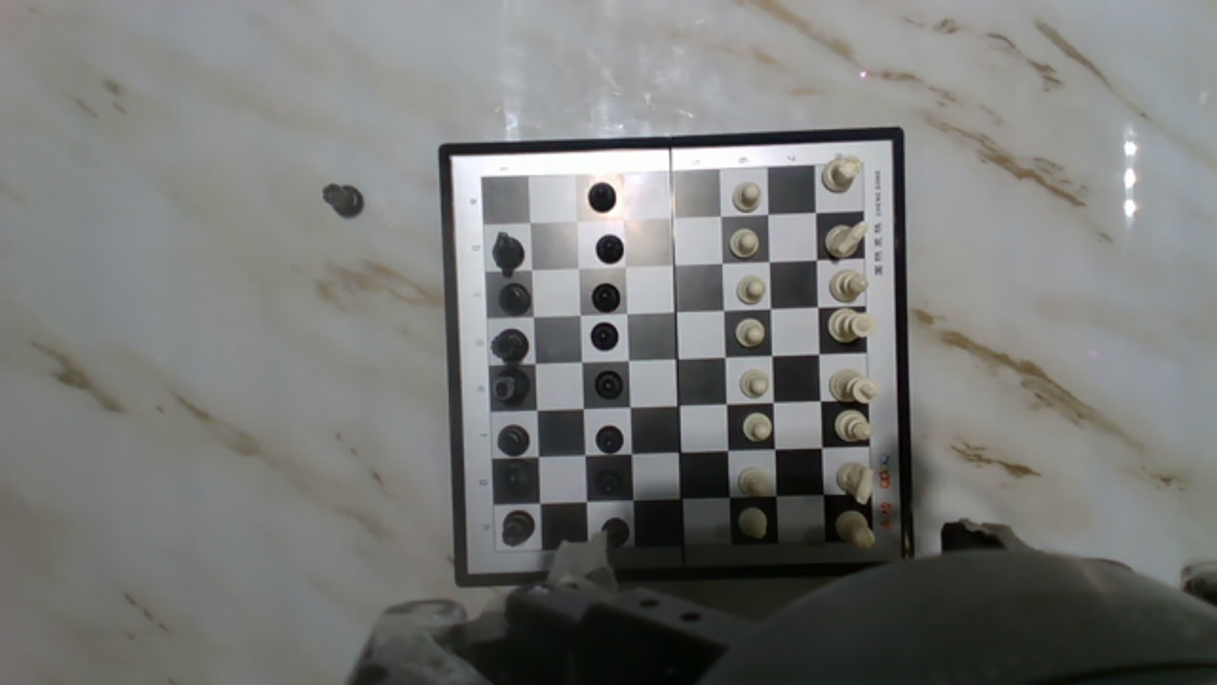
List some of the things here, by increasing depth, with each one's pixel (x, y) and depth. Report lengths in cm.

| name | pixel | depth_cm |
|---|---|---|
| white chess piece | [839, 174] | 39.3 |
| white chess piece | [845, 326] | 39.4 |
| white chess piece | [841, 242] | 39.5 |
| white chess piece | [845, 286] | 39.9 |
| white chess piece | [746, 196] | 40.1 |
| white chess piece | [744, 244] | 40.1 |
| black chess piece | [508, 252] | 40.5 |
| white chess piece | [850, 425] | 40.5 |
| white chess piece | [849, 385] | 40.7 |
| white chess piece | [854, 478] | 40.7 |
| white chess piece | [850, 526] | 40.8 |
| white chess piece | [757, 427] | 40.8 |
| white chess piece | [753, 383] | 40.8 |
| black chess piece | [601, 196] | 40.9 |
| white chess piece | [752, 522] | 41.0 |
| chessboard | [685, 352] | 41.0 |
| black chess piece | [514, 299] | 41.1 |
| black chess piece | [510, 345] | 41.1 |
| black chess piece | [514, 440] | 41.2 |
| black chess piece | [520, 526] | 41.4 |

